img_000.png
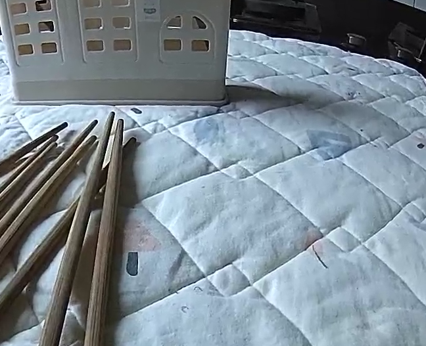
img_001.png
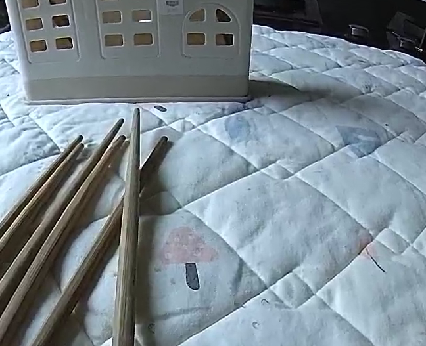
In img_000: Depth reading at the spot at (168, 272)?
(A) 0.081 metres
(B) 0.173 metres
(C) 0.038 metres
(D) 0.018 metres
(B)
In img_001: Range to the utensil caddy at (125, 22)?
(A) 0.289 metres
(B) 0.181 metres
(A)
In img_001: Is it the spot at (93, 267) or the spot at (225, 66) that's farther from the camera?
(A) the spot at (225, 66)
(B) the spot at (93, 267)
(A)
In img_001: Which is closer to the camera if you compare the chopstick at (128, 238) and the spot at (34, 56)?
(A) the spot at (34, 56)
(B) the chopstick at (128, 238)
(B)
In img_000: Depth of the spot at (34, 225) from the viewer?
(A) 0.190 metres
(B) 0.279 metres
(A)
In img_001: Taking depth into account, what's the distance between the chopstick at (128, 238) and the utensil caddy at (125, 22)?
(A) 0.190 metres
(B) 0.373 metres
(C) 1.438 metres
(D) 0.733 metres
(A)
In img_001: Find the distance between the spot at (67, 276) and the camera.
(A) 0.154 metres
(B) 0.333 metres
(A)
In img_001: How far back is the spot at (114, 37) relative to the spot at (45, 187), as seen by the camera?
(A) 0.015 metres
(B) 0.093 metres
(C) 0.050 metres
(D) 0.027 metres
(B)
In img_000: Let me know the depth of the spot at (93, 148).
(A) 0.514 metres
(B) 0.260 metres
(B)
